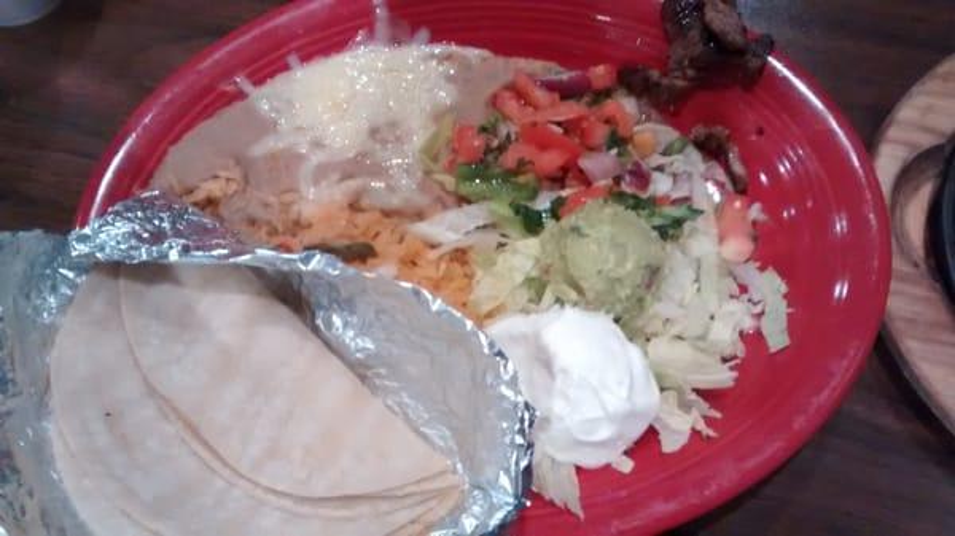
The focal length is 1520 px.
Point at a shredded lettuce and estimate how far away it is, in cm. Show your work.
Location: (452, 223)
Edges: (414, 234), (491, 213)
Span in the image = √((491 − 414)² + (234 − 213)²) = 80 px
True span ≈ 3.1 cm
Depth = focal length × true span / span in the image = 1520 × 3.1 / 80 = 58.9 cm
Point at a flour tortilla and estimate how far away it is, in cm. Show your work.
Location: (265, 387)
Edges: (121, 279), (405, 485)
Span in the image = √((405 − 121)² + (485 − 279)²) = 351 px
True span ≈ 11.7 cm
Depth = focal length × true span / span in the image = 1520 × 11.7 / 351 = 50.7 cm
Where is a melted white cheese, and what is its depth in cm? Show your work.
Location: (358, 112)
Edges: (250, 150), (456, 91)
Span in the image = √((456 − 250)² + (150 − 91)²) = 214 px
True span ≈ 8.8 cm
Depth = focal length × true span / span in the image = 1520 × 8.8 / 214 = 62.5 cm
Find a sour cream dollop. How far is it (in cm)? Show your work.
Location: (580, 382)
Edges: (527, 315), (629, 446)
Span in the image = √((629 − 527)² + (446 − 315)²) = 166 px
True span ≈ 6.0 cm
Depth = focal length × true span / span in the image = 1520 × 6.0 / 166 = 54.9 cm
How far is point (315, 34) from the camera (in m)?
0.628
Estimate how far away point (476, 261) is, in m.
0.600
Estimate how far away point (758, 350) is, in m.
0.583
